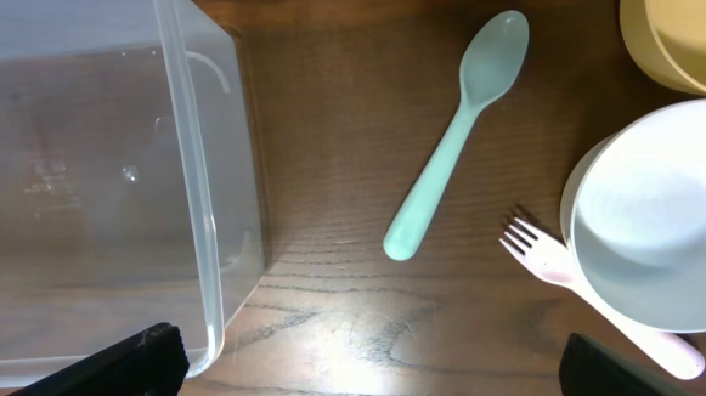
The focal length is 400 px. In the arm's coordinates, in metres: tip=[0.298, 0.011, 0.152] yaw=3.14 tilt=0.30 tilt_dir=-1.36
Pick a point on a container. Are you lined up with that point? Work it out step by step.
Container: at (123, 248)
Spot straight below the gripper: (384, 235)
Error right in the image ≈ -0.183 m
Error up in the image ≈ -0.012 m
Image right, in the arm's axes = (cos(yaw), sin(yaw)) = (cos(3.14), sin(3.14)) = (-1.000, 0.002)
Image up, in the arm's axes = (-sin(yaw), cos(yaw)) = (-0.002, -1.000)
Move = error right · image right + error up · image up = -0.183 · (-1.000, 0.002) + (-0.012) · (-0.002, -1.000) = (0.183, 0.012) m
New position = tip + move = (0.298, 0.011) + (0.183, 0.012) = (0.481, 0.023) m
Length of the move = √(0.183² + 0.012²) = 0.183 m
Lined up (within 0.02 m)? 0.183 ≥ 0.02, so no
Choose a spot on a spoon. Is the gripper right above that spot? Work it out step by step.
Spoon: at (493, 56)
Spot straight below the gripper: (384, 235)
Error right in the image ≈ 0.063 m
Error up in the image ≈ 0.108 m
Image right, in the arm's axes = (cos(yaw), sin(yaw)) = (cos(3.14), sin(3.14)) = (-1.000, 0.002)
Image up, in the arm's axes = (-sin(yaw), cos(yaw)) = (-0.002, -1.000)
Move = error right · image right + error up · image up = 0.063 · (-1.000, 0.002) + 0.108 · (-0.002, -1.000) = (-0.063, -0.108) m
New position = tip + move = (0.298, 0.011) + (-0.063, -0.108) = (0.235, -0.097) m
Length of the move = √((-0.063)² + (-0.108)²) = 0.125 m
Lined up (within 0.02 m)? 0.125 ≥ 0.02, so no
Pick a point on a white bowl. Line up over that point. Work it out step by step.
White bowl: at (660, 208)
Spot straight below the gripper: (384, 235)
Error right in the image ≈ 0.170 m
Error up in the image ≈ 0.019 m
Image right, in the arm's axes = (cos(yaw), sin(yaw)) = (cos(3.14), sin(3.14)) = (-1.000, 0.002)
Image up, in the arm's axes = (-sin(yaw), cos(yaw)) = (-0.002, -1.000)
Move = error right · image right + error up · image up = 0.170 · (-1.000, 0.002) + 0.019 · (-0.002, -1.000) = (-0.170, -0.019) m
New position = tip + move = (0.298, 0.011) + (-0.170, -0.019) = (0.128, -0.008) m
Length of the move = √((-0.170)² + (-0.019)²) = 0.171 m
Lined up before the move (within 0.02 m)? 0.171 ≥ 0.02, so no
